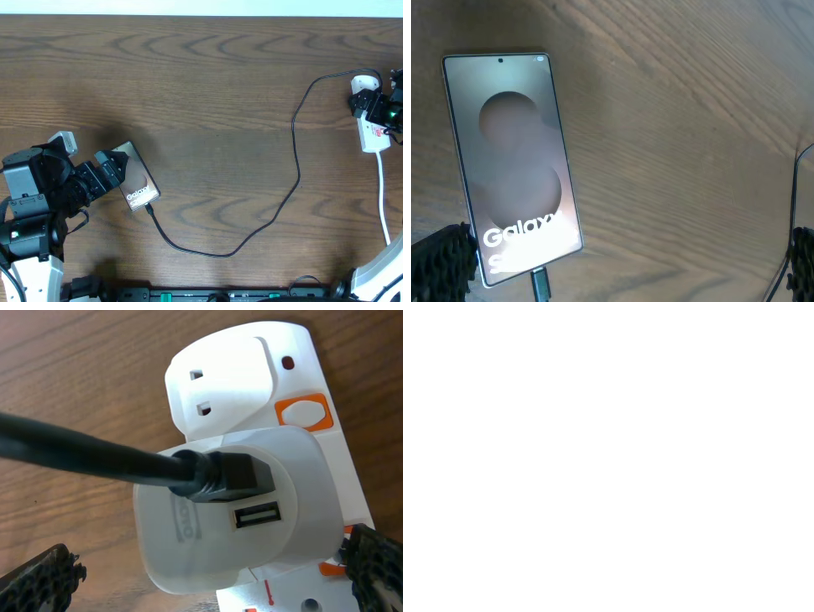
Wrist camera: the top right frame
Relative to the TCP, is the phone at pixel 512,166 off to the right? No.
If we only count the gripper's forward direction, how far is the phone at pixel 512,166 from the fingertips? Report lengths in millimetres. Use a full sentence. Along where the gripper points, the separation between its tips and the phone at pixel 512,166 is 130 millimetres.
